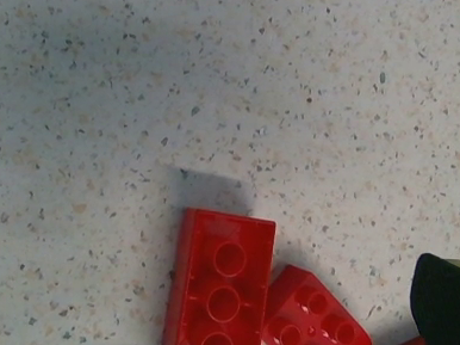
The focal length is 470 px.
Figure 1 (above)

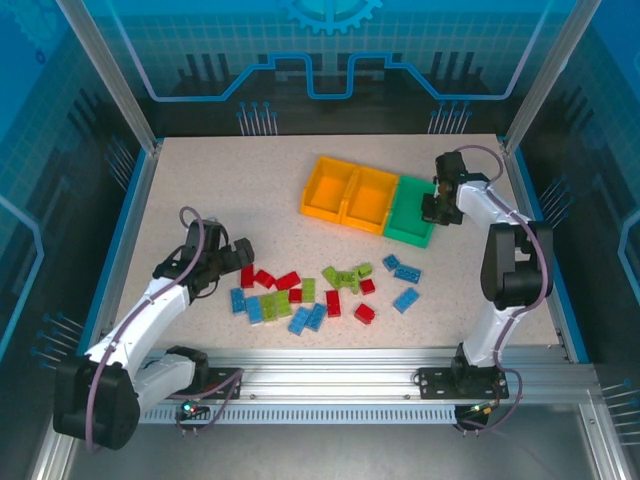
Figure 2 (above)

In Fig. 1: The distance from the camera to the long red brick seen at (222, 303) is 6.6 inches.
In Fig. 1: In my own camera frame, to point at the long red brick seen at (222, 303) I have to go down.
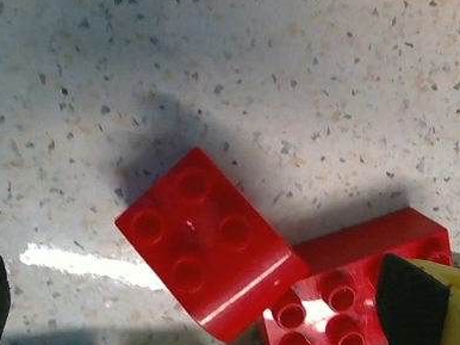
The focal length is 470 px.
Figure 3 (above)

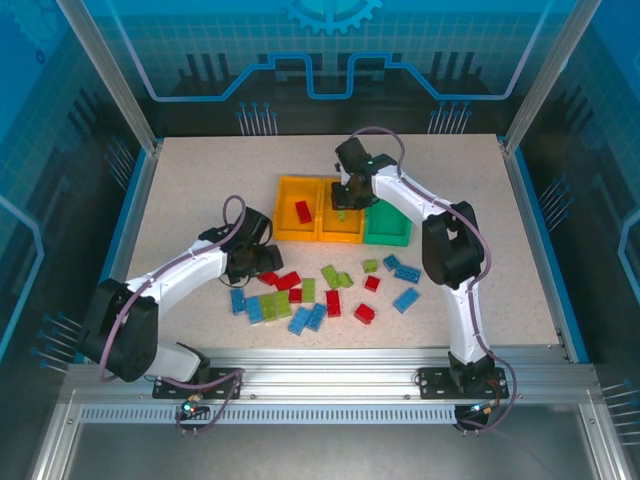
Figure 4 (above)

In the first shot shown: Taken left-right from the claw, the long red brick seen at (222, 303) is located 0.4 inches right.
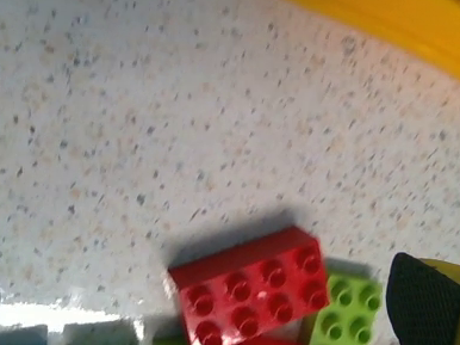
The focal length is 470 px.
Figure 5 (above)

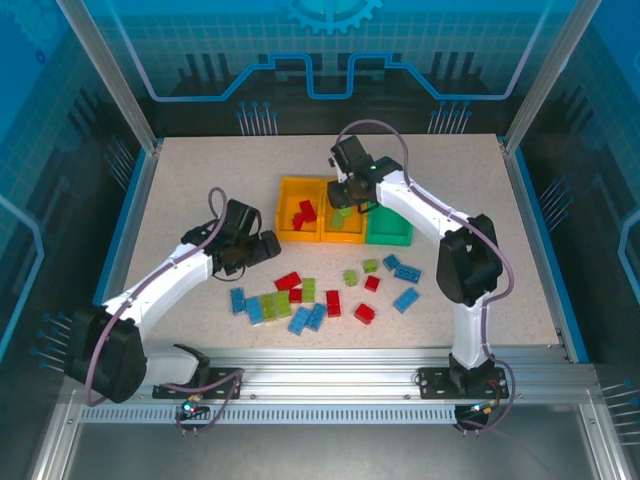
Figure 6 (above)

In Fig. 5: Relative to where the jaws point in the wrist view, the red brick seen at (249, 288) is 3.0 inches down.
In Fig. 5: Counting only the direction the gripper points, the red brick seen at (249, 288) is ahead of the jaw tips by 2.6 inches.
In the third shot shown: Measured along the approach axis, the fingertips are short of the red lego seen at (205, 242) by 1.0 inches.
